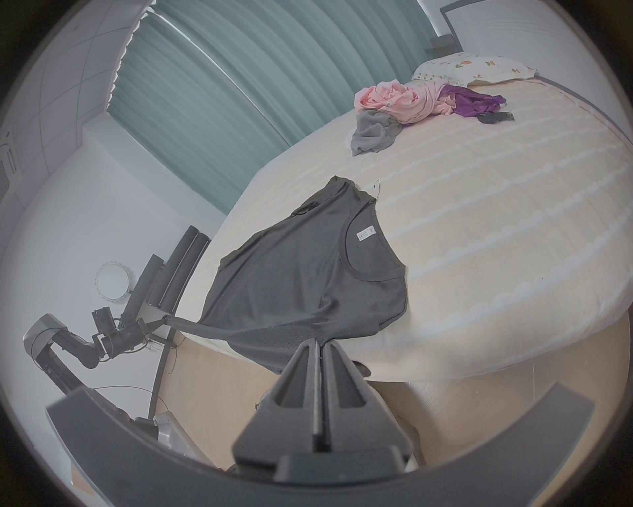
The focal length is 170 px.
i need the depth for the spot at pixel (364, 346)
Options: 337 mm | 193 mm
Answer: 193 mm
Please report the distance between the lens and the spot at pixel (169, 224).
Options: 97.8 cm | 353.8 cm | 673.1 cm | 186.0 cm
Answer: 186.0 cm
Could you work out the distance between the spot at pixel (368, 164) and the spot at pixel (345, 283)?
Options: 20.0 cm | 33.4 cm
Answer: 33.4 cm
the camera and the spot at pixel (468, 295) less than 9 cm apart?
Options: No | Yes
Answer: No
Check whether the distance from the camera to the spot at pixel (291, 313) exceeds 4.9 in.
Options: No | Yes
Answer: Yes
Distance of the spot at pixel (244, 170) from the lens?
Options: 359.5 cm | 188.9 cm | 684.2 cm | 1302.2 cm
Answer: 188.9 cm
